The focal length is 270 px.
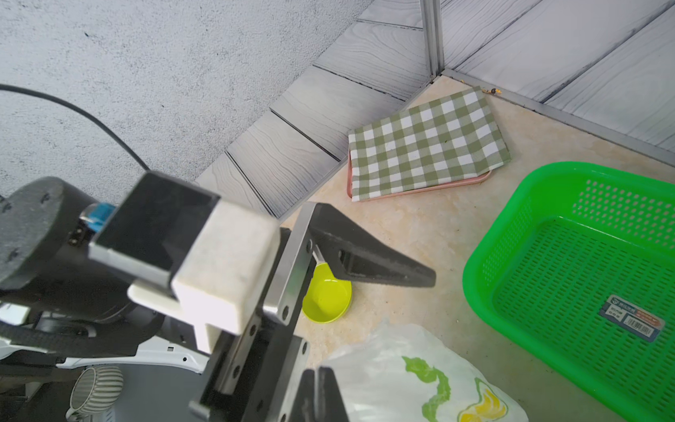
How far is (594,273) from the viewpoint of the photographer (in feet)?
1.37

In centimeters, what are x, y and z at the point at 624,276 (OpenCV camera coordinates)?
(40.4, 8.7, 40.6)

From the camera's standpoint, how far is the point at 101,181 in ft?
1.56

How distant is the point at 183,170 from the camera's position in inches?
21.64

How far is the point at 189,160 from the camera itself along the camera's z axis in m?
0.55

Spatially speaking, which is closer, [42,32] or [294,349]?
[294,349]

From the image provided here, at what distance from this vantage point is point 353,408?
198 millimetres

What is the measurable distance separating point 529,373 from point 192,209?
496 millimetres

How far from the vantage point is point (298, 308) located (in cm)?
15.8

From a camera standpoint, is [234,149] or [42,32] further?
[234,149]

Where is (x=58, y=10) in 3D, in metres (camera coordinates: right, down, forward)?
(-0.373, -0.250, 0.343)

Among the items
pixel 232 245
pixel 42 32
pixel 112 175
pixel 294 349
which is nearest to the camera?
pixel 232 245

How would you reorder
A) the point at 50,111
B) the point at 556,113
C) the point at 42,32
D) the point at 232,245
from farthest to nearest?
the point at 556,113, the point at 50,111, the point at 42,32, the point at 232,245

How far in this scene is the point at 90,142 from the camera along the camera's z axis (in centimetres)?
43.5

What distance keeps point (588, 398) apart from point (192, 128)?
73.6 centimetres

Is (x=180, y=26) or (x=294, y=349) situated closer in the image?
(x=294, y=349)

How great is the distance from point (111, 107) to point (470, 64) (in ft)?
2.48

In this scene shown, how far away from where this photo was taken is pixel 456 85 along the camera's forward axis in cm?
68.6

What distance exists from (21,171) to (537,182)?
31.83 inches

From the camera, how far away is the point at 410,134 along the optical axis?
2.154 ft

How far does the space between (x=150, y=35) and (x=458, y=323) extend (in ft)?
2.15

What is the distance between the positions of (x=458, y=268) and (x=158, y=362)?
505mm

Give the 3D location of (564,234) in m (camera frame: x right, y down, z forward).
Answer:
(0.362, 0.036, 0.456)
